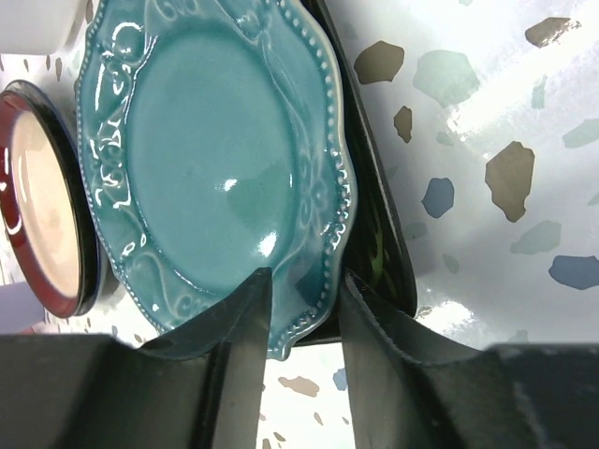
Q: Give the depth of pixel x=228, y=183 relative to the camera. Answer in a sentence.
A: It's roughly 181 mm from the lens.
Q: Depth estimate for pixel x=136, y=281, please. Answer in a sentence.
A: The depth is 226 mm.
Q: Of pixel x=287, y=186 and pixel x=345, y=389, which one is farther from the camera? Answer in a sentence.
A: Pixel x=345, y=389 is the farther one.
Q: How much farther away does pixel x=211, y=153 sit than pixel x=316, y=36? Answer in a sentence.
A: Pixel x=211, y=153 is 68 mm farther back.
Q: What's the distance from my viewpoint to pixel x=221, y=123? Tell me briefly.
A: Somewhere near 176 mm.
